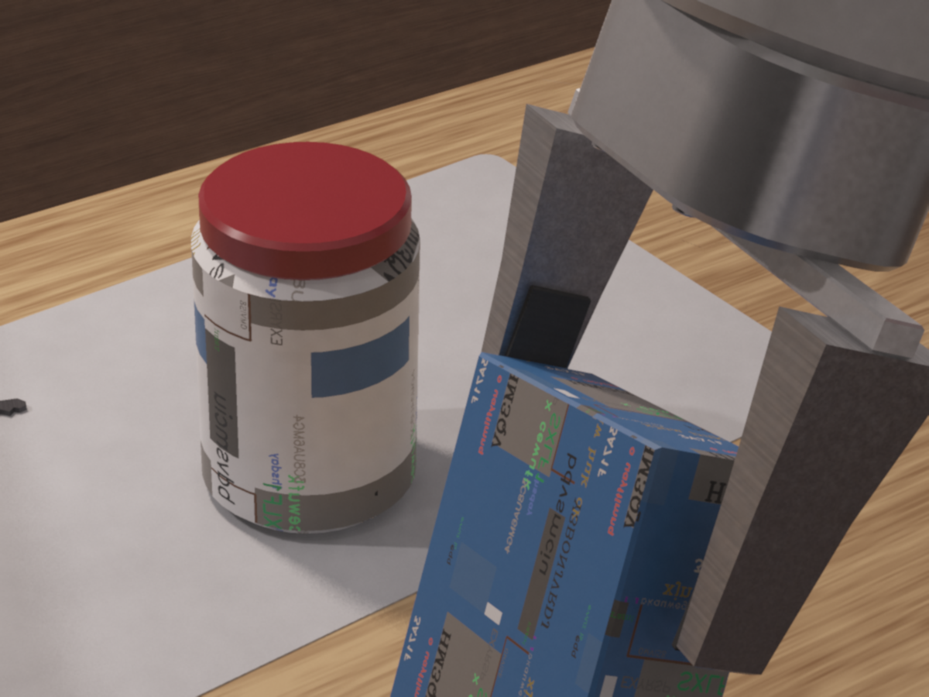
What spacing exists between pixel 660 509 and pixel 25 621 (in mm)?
453

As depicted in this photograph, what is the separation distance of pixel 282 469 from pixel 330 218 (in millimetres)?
97

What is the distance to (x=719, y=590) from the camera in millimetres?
383

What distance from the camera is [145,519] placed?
0.856 m

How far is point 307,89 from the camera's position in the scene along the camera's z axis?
2.734 m

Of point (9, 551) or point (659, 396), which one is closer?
point (9, 551)

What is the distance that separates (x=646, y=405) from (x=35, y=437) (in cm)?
49.4

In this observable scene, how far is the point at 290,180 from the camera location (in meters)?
0.815

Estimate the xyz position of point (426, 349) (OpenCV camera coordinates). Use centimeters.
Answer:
(-1.6, 0.0, 95.5)

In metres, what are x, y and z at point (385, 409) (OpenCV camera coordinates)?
(-0.028, 0.022, 0.828)

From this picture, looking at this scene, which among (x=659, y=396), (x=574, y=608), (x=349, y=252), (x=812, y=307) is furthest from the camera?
(x=812, y=307)

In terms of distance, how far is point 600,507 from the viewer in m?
0.410

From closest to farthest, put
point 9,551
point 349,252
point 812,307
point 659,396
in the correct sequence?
point 349,252, point 9,551, point 659,396, point 812,307

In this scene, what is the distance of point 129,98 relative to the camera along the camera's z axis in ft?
8.867

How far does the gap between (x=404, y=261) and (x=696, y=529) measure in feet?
1.352

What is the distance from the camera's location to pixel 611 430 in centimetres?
41.1

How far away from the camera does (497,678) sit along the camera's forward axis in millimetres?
433

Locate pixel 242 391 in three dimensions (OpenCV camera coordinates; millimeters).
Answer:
(-79, 15, 815)

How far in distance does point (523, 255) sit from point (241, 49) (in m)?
2.400

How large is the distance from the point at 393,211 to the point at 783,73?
0.432 meters

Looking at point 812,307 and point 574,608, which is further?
point 812,307

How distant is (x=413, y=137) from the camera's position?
3.633 ft
